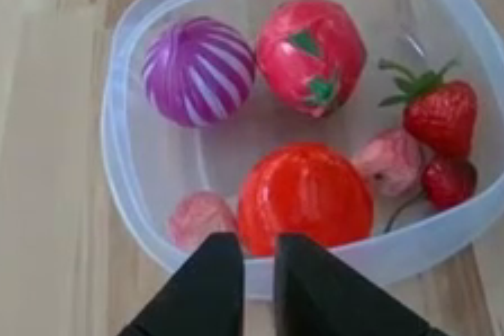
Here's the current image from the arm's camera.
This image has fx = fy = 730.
lens-to-produce at (x=201, y=55) distance (mm):
322
lens-to-red tomato at (x=304, y=195) distance (mm):
290
lens-to-strawberry at (x=439, y=102) distance (mm):
317
required jaw opening for the produce at (x=201, y=55) (mm):
52
